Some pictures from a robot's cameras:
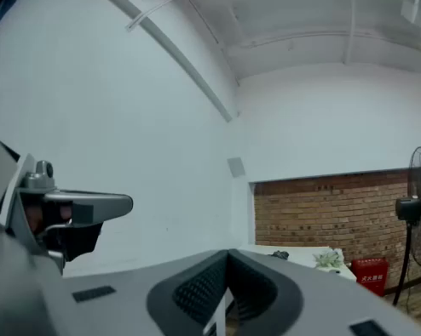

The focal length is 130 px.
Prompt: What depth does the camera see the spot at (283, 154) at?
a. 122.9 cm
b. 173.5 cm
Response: a

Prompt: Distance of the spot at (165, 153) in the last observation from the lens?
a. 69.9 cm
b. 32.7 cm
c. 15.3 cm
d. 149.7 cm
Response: a

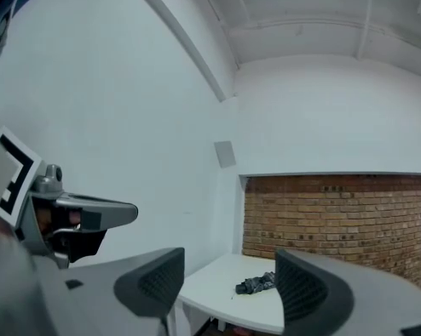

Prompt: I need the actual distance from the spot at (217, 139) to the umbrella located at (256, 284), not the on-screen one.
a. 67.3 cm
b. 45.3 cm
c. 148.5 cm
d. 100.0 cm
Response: d

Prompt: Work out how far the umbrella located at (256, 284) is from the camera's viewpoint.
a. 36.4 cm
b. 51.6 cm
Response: a

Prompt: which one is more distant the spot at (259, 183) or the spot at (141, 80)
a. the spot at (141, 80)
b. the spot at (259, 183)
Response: b

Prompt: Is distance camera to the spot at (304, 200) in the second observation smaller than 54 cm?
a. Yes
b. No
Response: b

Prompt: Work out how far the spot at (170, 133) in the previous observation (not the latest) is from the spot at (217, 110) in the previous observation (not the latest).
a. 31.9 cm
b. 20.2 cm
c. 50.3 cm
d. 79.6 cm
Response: d

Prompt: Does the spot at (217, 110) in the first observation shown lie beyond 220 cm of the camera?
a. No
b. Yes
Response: a

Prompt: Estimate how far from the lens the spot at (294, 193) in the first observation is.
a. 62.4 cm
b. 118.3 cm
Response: b

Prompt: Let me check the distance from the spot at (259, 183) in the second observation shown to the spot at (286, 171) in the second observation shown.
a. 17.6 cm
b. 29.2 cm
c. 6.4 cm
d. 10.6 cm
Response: b

